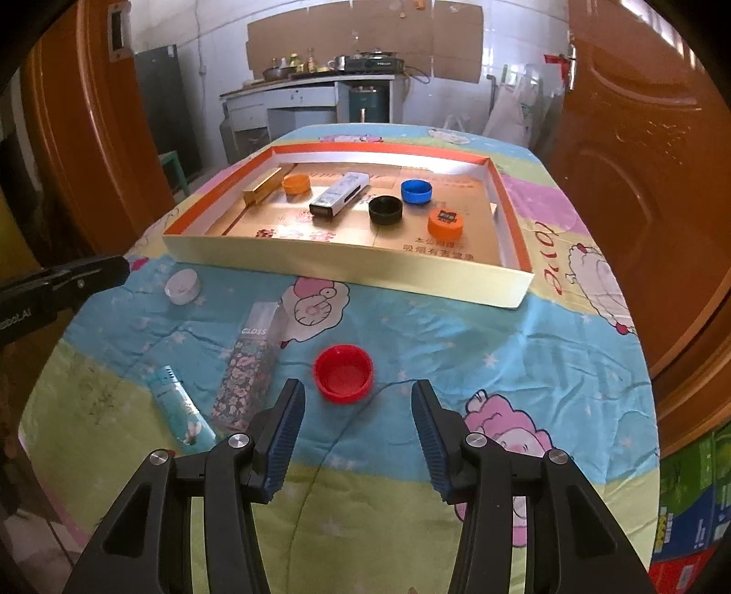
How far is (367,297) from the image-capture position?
0.602ft

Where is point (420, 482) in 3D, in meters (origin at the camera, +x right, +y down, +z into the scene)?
(0.027, 0.078, 0.110)

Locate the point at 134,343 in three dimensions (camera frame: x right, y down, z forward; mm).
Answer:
(-176, 24, 166)

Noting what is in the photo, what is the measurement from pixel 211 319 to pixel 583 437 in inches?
9.88

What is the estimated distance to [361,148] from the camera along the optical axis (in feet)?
1.051

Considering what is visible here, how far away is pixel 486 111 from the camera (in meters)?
1.422

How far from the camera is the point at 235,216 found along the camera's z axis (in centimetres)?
26.6

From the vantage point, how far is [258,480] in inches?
2.42

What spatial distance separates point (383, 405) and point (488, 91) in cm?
213.5

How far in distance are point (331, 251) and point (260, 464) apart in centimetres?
13.5

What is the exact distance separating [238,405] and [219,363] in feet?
0.158

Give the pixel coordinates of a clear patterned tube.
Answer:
(254, 361)

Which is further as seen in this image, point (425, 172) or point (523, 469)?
point (425, 172)

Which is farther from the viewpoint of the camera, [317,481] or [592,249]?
[592,249]

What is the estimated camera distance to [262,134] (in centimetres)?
163.3

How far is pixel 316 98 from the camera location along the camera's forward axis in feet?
4.300

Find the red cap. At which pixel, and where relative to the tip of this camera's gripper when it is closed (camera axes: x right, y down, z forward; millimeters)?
[343, 373], offset (-10, -4, 17)

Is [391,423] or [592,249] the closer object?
[391,423]

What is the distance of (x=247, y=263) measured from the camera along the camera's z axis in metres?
0.203
